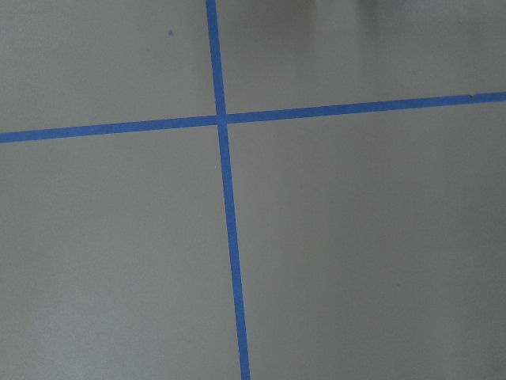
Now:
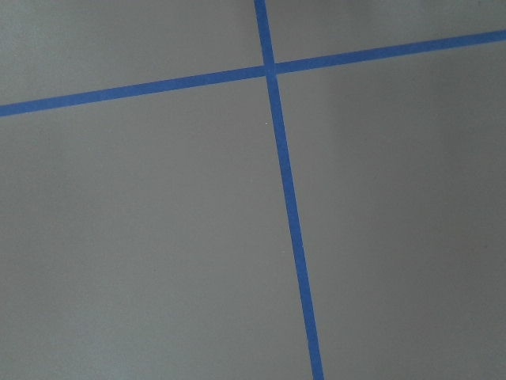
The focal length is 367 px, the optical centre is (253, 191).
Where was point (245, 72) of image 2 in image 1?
[199, 120]
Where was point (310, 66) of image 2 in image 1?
[257, 119]
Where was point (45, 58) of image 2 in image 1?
[17, 94]
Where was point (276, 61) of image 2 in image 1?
[227, 112]
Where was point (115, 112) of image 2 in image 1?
[80, 147]
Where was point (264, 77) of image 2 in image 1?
[216, 126]
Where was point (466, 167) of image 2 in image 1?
[389, 217]
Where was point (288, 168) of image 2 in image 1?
[232, 207]
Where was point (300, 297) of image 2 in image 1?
[236, 319]
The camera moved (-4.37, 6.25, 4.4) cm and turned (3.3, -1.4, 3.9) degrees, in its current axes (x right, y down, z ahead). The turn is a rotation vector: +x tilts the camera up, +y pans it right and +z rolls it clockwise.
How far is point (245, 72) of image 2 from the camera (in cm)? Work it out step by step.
In image 1: (199, 120)
Lens distortion: small
With the camera's turn undone = (199, 120) rotated by (-3.3, 1.4, -3.9) degrees = (205, 145)
Parallax in y = 145 − 72 = 73 px
Pixels from centre = 145 − 191 = -46 px
Depth = (focal length × move down − pixels from centre × move ahead) / parallax = (367 × 6.25 − (-46) × 4.4) / 73 = (2293.75 − (-202.4)) / 73 = 2496.15 / 73 = 34.2 cm
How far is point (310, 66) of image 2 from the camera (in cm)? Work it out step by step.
In image 1: (257, 119)
Lens distortion: small
With the camera's turn undone = (257, 119) rotated by (-3.3, 1.4, -3.9) degrees = (262, 140)
Parallax in y = 140 − 66 = 74 px
Pixels from centre = 140 − 191 = -51 px
Depth = (focal length × move down − pixels from centre × move ahead) / parallax = (367 × 6.25 − (-51) × 4.4) / 74 = (2293.75 − (-224.4)) / 74 = 2518.15 / 74 = 34.0 cm
